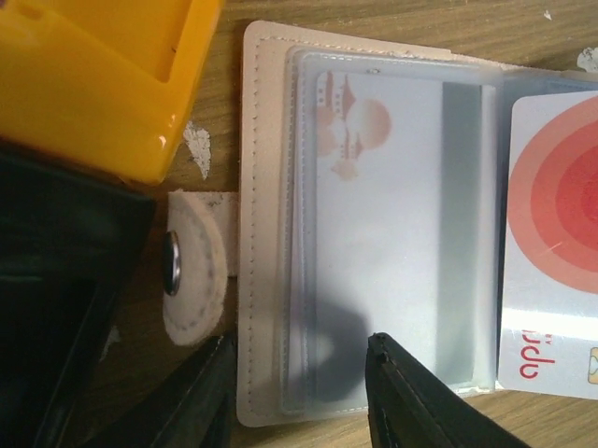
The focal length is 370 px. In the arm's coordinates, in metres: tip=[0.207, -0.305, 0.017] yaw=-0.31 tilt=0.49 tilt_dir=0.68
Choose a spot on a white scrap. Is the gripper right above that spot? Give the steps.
White scrap: pixel (196, 135)
Where the gripper would land: (293, 350)
Offset right in the picture ≈ -0.024 m
Offset up in the picture ≈ 0.058 m
Picture right, in the arm's axes = (cos(yaw), sin(yaw)) = (cos(-0.31), sin(-0.31)) = (0.952, -0.305)
Picture up, in the arm's axes = (-sin(yaw), cos(yaw)) = (0.305, 0.952)
Move = offset right × picture right + offset up × picture up = -0.024 × (0.952, -0.305) + 0.058 × (0.305, 0.952) = (-0.005, 0.063) m
New position = tip + move = (0.207, -0.305) + (-0.005, 0.063) = (0.202, -0.242) m
Distance to move = √((-0.005)² + 0.063²) = 0.063 m
Lined up (within 0.02 m)? 0.063 ≥ 0.02, so no
